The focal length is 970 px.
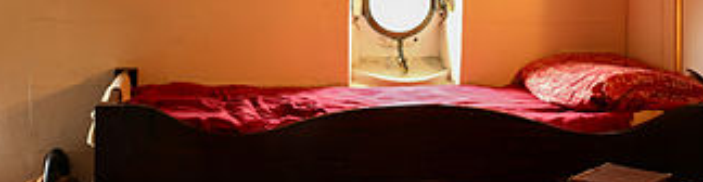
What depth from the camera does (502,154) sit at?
2.85 m

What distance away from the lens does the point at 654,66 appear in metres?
3.91

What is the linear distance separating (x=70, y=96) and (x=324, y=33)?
106cm

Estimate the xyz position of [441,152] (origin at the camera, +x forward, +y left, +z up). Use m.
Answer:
(2.82, -0.25, -0.18)

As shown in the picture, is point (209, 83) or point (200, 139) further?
point (209, 83)

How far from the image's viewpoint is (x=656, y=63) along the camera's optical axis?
3.90 m

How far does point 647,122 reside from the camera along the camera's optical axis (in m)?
2.88

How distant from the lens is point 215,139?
2730mm

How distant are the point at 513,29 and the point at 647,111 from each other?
1062 millimetres

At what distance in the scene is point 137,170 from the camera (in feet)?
8.75

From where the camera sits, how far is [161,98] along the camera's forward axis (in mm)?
3302

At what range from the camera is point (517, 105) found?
10.9 feet

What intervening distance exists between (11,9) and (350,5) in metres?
1.37

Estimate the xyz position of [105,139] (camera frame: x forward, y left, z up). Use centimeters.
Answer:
(264, 69, -14)

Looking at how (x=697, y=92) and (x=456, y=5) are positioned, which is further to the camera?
(x=456, y=5)

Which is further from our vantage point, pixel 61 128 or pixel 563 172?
pixel 61 128

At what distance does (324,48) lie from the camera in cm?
399

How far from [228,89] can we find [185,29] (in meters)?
0.36

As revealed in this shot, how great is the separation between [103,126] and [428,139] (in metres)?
0.92

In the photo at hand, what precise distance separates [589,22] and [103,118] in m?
2.28

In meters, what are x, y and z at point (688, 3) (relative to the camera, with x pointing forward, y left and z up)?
(3.65, -1.17, 0.31)
